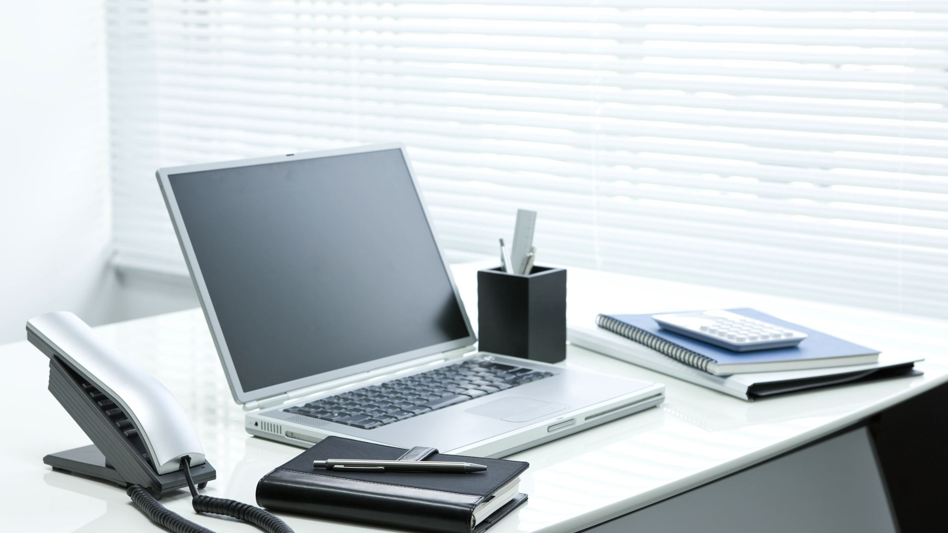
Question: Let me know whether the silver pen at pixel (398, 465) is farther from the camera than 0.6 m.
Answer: yes

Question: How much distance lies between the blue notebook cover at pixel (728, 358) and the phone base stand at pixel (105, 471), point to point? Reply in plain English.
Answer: The blue notebook cover at pixel (728, 358) and the phone base stand at pixel (105, 471) sit about 0.55 m from each other.

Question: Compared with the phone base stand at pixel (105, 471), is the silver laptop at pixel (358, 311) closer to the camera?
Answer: no

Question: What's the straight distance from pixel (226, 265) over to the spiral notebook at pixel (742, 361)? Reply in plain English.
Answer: Taking depth into account, pixel (226, 265) and the spiral notebook at pixel (742, 361) are 0.46 m apart.

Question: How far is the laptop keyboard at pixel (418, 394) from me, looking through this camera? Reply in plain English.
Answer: Along the camera's viewing axis, the laptop keyboard at pixel (418, 394) is 1.21 m out.

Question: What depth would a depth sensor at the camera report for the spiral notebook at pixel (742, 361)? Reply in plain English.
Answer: The image puts the spiral notebook at pixel (742, 361) at a depth of 1.26 m.

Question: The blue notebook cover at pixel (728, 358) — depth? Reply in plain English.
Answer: Seen from the camera, the blue notebook cover at pixel (728, 358) lies at a depth of 1.28 m.

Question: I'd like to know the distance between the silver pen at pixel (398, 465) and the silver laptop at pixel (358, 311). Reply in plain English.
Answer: The segment joining the silver pen at pixel (398, 465) and the silver laptop at pixel (358, 311) has a length of 0.29 m.

